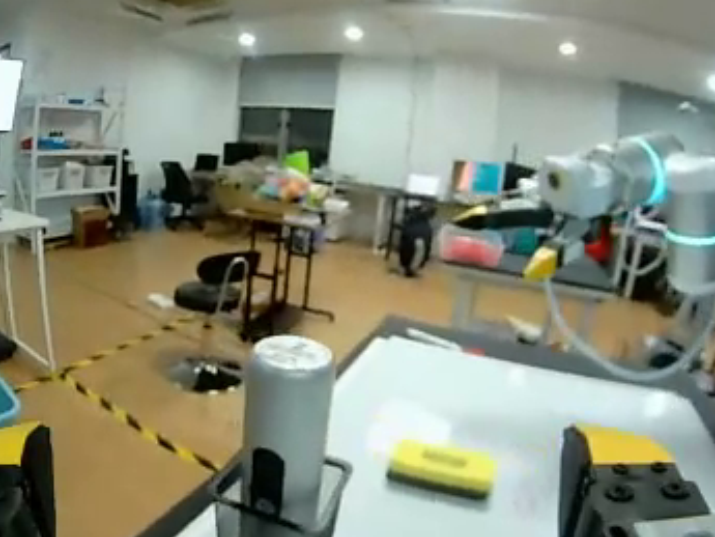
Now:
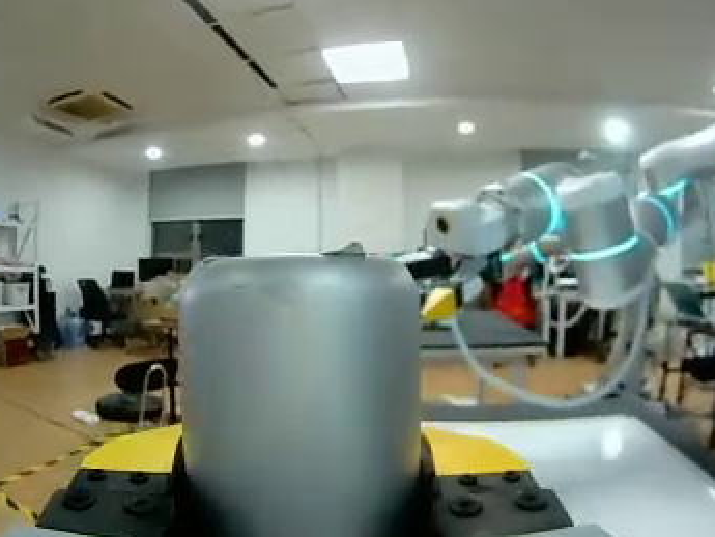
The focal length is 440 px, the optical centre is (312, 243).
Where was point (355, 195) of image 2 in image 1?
[449, 100]
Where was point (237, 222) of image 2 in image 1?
[327, 113]
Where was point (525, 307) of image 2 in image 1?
[602, 242]
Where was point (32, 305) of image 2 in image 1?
[113, 187]
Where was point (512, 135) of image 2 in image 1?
[614, 66]
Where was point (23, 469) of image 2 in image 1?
[94, 354]
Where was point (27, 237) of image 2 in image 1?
[113, 120]
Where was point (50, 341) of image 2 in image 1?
[129, 222]
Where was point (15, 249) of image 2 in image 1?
[99, 132]
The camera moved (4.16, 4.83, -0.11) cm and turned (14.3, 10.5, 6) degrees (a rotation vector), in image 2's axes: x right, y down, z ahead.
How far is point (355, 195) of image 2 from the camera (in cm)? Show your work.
In image 1: (449, 100)
Lens distortion: too large to triangulate
Estimated depth ≈ 520.9 cm
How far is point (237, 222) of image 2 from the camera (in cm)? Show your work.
In image 1: (327, 113)
Lens distortion: small
With the camera's turn undone = (327, 113) rotated by (-14.3, -10.5, -6) degrees = (239, 229)
Shift in y = 229 - 222 = 7 px, too small to triangulate
Estimated depth ≈ 556.0 cm
